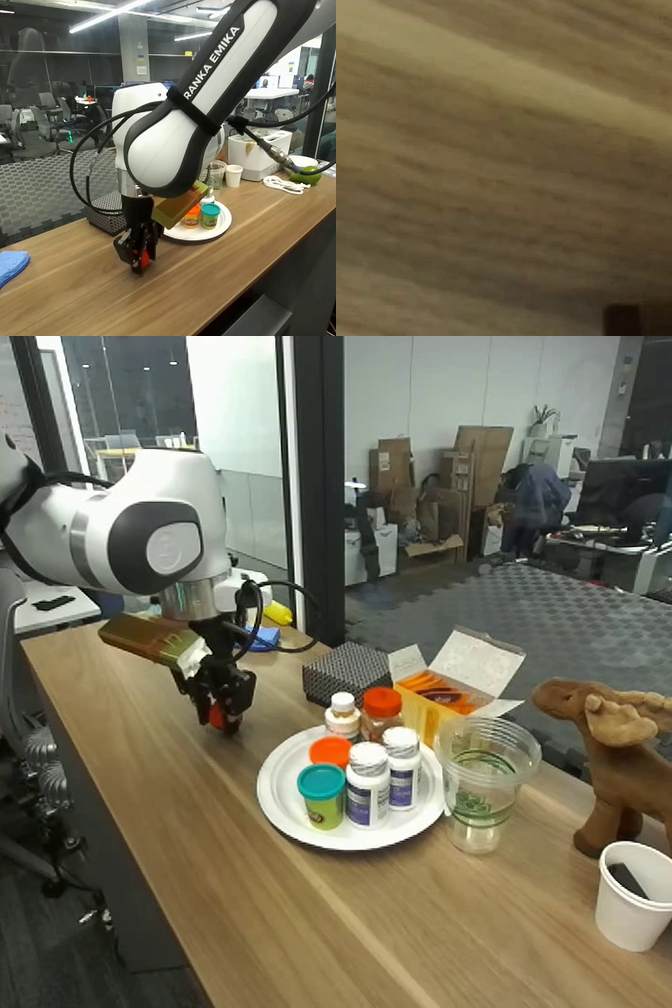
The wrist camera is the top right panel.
1. Next, the distance between point [627, 222] and point [619, 74]. In centimetres, please. Roughly is fine.
3 cm
2. What distance separates point [505, 269] from the camera in centimetres? Roughly is fine.
17 cm
3. Need depth of point [601, 183] from the camera. In centimetres, please. Roughly is fine.
17 cm
4. From point [617, 119], how far is point [592, 70] in centimetres? Roughly is fine.
1 cm
5. i need the depth for point [526, 299]
In centimetres, please. Roughly is fine.
18 cm
6. From this vantage point, how far off is point [617, 119] in centimetres? Roughly is fine.
16 cm
